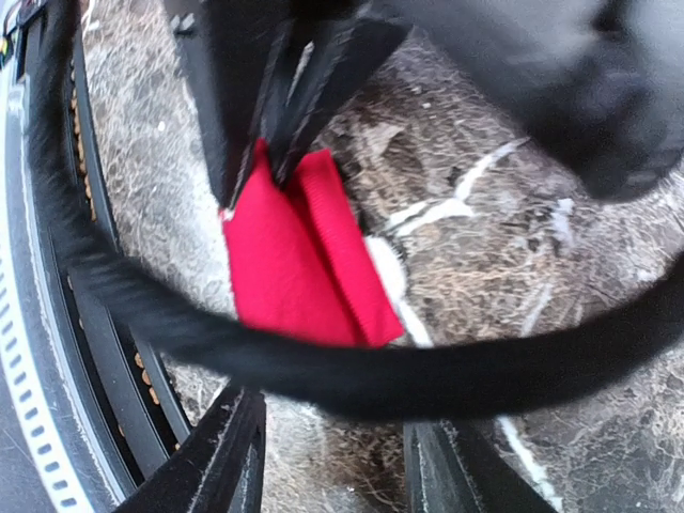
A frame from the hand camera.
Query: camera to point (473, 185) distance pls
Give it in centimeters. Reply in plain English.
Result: 13cm from the camera.
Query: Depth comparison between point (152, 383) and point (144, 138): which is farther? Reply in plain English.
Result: I'd go with point (144, 138).
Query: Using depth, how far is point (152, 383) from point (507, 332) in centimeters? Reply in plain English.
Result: approx 14cm
